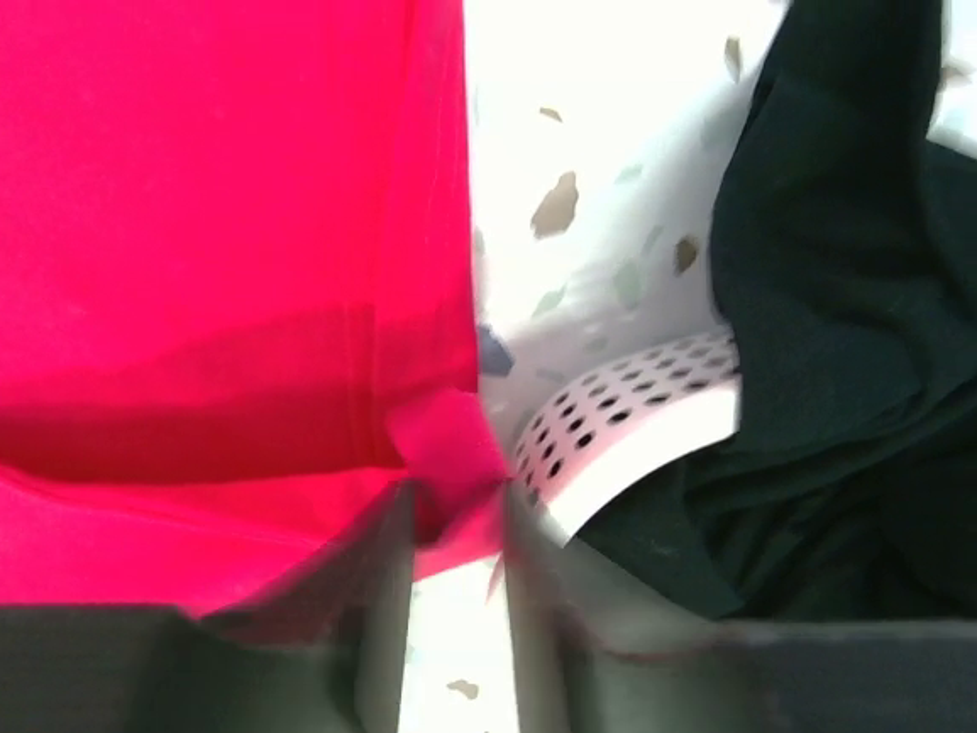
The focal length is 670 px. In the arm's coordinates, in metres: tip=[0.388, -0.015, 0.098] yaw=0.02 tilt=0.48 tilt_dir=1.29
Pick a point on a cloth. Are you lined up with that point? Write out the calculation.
Cloth: at (842, 507)
Spot straight below the gripper: (429, 397)
Gap right in the picture ~ 0.149 m
Gap up in the picture ~ -0.052 m
Picture right, in the arm's axes = (cos(yaw), sin(yaw)) = (cos(0.02), sin(0.02)) = (1.000, 0.020)
Picture up, in the arm's axes = (-sin(yaw), cos(yaw)) = (-0.020, 1.000)
Move = gap right * picture right + gap up * picture up = 0.149 * (1.000, 0.020) + (-0.052) * (-0.020, 1.000) = (0.150, -0.049) m
Goal = tip + move = (0.388, -0.015) + (0.150, -0.049) = (0.538, -0.064) m
Length of the move = sqrt(0.150**2 + (-0.049)**2) = 0.158 m
Lined up (within 0.02 m)? 0.158 >= 0.02, so no
